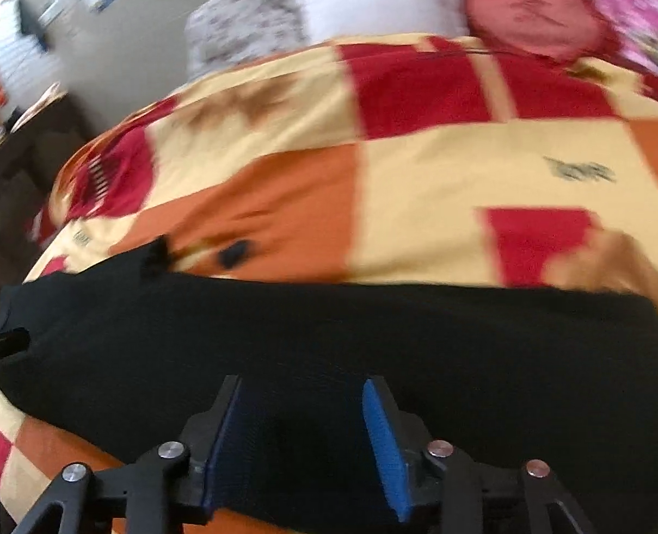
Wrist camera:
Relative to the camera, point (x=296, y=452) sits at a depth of 118 mm.
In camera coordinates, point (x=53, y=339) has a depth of 191 mm.
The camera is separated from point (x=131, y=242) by 288 mm.
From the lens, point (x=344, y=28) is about 632 mm away.
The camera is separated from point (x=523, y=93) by 231 mm.
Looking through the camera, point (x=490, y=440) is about 105 mm away.
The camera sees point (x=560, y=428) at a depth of 98 mm.
